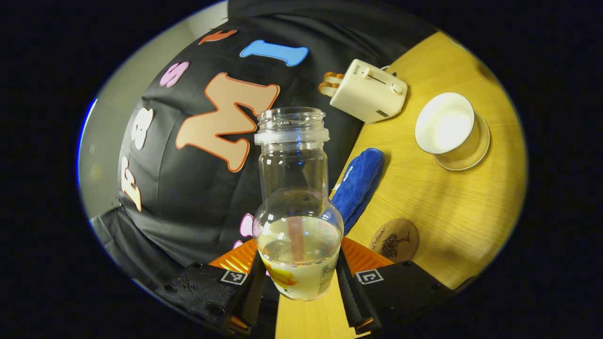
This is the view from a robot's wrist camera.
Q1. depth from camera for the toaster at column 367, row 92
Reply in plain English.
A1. The distance from the camera to the toaster at column 367, row 92 is 0.251 m.

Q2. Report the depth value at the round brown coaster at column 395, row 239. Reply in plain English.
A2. In camera coordinates, the round brown coaster at column 395, row 239 has a depth of 0.147 m.

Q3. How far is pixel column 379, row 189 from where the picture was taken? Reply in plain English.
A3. From where the picture was taken, pixel column 379, row 189 is about 0.246 m away.

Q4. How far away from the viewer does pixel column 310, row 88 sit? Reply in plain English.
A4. Pixel column 310, row 88 has a depth from the camera of 0.453 m.

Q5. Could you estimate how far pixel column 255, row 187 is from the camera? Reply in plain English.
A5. The camera is separated from pixel column 255, row 187 by 0.499 m.

